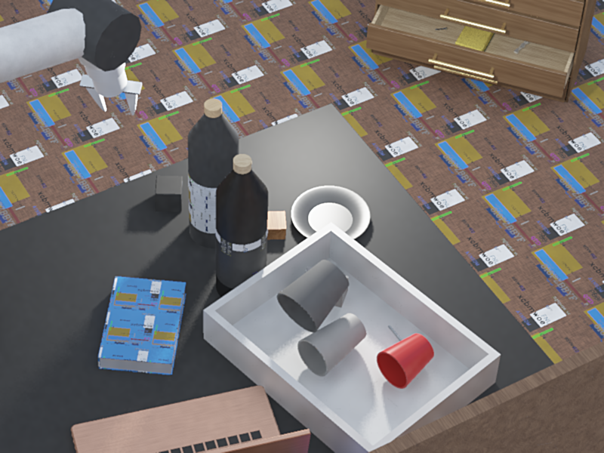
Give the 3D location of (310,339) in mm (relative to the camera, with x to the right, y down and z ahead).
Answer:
(14, 187, 2867)

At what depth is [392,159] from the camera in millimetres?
4337

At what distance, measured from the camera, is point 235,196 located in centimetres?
282.9

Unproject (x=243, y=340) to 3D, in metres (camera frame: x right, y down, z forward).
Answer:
(-0.097, 0.188, 2.858)

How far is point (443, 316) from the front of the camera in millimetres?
2907

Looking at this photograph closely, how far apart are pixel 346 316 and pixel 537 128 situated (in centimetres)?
165.5

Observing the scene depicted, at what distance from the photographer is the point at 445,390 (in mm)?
2801

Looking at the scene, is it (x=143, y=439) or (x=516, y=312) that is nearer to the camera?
(x=143, y=439)

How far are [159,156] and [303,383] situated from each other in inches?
60.35

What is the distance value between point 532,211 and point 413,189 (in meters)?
0.30

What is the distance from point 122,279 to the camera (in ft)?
9.83

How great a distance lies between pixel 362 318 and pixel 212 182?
351 millimetres

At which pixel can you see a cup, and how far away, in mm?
(313, 295), 2854 mm

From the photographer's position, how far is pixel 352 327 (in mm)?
2899

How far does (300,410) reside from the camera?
281.7cm

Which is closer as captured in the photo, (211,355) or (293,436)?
(293,436)

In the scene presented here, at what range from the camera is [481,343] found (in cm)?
287.1

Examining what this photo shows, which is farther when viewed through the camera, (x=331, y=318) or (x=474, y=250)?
(x=474, y=250)
